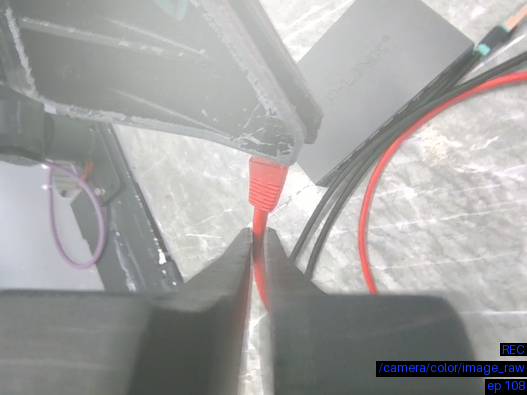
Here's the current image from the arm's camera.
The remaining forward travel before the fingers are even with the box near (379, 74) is 16 centimetres.
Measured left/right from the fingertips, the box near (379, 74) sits 9 centimetres to the right.
